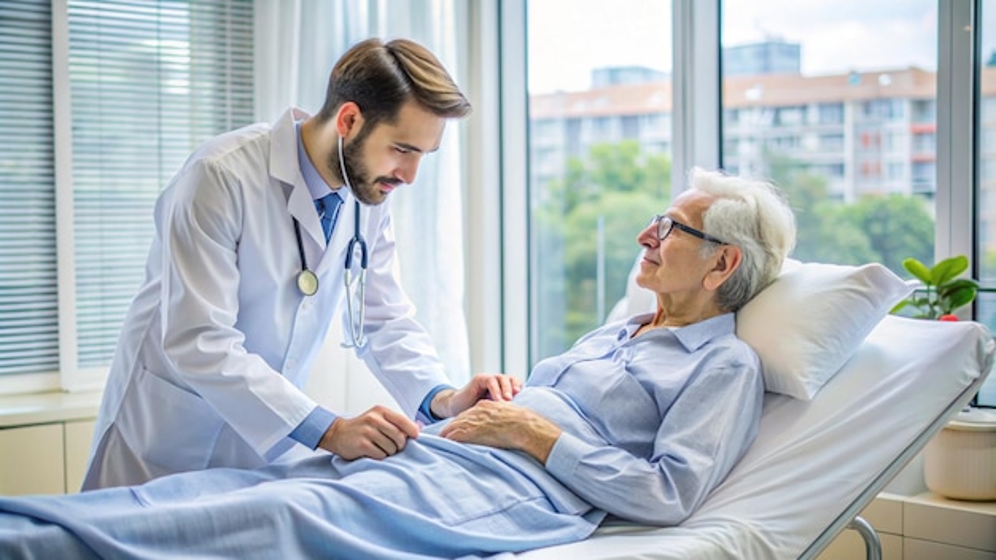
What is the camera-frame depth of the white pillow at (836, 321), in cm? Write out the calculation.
Edge pixels: (881, 264), (765, 389)
Physical size parallel to the image plane ≈ 32.7 cm
Size in the image = sqrt((881 - 765)^2 + (389 - 264)^2) = 171 px
Focal length ≈ 1070 px
Distance from the camera = focal length * physical size / size in the image = 1070 * 32.7 / 171 = 204.6 cm
